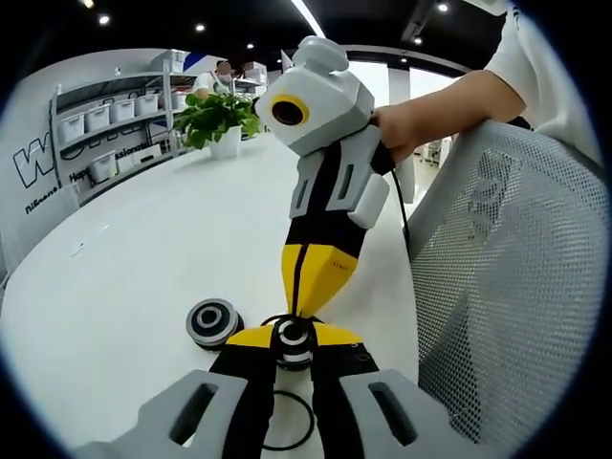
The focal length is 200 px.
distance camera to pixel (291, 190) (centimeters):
38
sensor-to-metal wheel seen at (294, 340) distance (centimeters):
12
